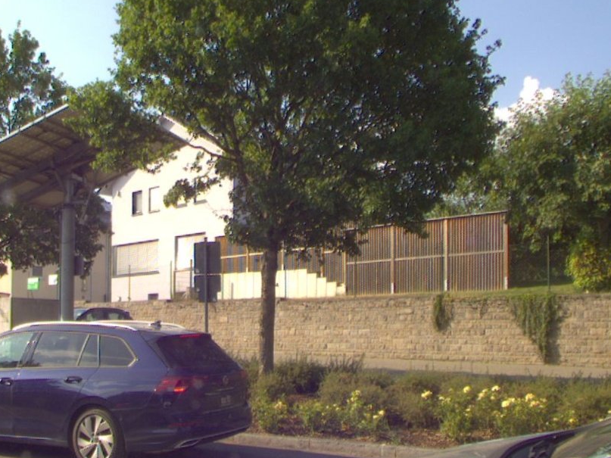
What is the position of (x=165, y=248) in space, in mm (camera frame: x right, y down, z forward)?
(-7694, 977, 40340)

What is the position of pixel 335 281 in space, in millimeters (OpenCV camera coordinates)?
(1120, 2076, 30754)

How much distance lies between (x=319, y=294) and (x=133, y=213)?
52.9ft

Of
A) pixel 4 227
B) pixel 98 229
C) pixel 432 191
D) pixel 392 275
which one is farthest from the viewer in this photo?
pixel 392 275

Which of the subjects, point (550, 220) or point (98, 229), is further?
point (550, 220)

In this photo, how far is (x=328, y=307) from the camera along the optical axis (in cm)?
2715

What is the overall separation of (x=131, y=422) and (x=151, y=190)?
35.6 m

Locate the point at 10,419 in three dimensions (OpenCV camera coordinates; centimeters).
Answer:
(-315, 195, 746)

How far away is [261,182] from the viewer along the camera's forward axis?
1074cm

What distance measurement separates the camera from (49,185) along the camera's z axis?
51.1 feet

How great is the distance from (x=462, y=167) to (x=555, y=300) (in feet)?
43.4

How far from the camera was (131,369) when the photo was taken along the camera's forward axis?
706 centimetres

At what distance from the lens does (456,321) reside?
24.0 metres

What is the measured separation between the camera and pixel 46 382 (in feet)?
24.0

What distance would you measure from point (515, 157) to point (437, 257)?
504cm

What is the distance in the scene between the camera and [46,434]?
7.20 metres

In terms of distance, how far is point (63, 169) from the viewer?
49.7ft

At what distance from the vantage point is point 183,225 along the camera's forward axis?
39.6m

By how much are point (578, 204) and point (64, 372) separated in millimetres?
17216

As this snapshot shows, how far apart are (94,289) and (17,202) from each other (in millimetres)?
41758

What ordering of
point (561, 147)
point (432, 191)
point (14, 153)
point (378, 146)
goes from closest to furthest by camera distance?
point (378, 146), point (432, 191), point (14, 153), point (561, 147)

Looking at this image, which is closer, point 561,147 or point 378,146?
point 378,146

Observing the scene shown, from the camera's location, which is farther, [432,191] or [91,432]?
[432,191]
